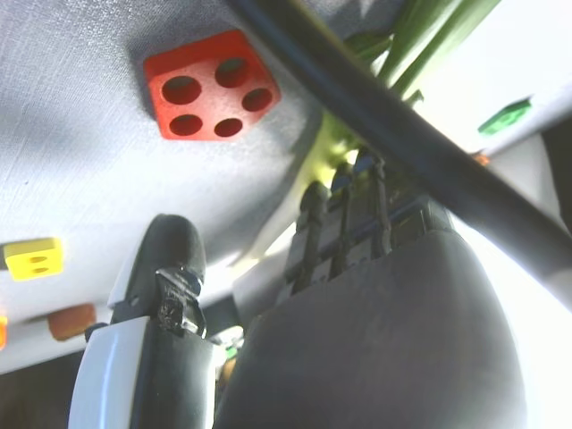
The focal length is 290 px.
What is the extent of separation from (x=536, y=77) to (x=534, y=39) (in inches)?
3.03

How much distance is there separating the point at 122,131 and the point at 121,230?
0.100 meters

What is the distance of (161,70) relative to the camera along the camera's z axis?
91mm

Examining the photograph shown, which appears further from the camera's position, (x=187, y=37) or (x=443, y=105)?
(x=443, y=105)

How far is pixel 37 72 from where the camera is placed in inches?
3.21

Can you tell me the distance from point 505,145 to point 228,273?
1.619 ft

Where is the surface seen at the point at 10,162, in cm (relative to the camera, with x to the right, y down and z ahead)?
(-10.9, -2.3, 10.6)

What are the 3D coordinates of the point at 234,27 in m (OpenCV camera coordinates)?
(-0.022, -0.064, 0.095)

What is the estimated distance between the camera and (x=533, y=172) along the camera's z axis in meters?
0.464

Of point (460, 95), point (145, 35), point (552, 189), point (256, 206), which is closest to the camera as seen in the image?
point (145, 35)

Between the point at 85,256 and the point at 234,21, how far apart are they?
0.651 feet

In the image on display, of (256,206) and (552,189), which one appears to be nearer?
(256,206)

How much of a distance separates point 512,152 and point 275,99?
50.6 centimetres

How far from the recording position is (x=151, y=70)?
3.58 inches

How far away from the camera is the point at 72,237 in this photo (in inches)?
6.94

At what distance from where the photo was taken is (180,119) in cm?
12.0

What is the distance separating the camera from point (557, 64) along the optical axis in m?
0.224

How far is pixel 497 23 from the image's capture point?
0.472 feet

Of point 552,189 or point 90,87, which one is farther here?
point 552,189

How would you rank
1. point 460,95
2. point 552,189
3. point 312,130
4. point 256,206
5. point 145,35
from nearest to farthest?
1. point 145,35
2. point 312,130
3. point 460,95
4. point 256,206
5. point 552,189

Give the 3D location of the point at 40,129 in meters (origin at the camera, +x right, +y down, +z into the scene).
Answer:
(-0.091, -0.033, 0.099)

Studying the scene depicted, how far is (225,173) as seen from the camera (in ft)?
0.589

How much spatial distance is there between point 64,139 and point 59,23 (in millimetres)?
48
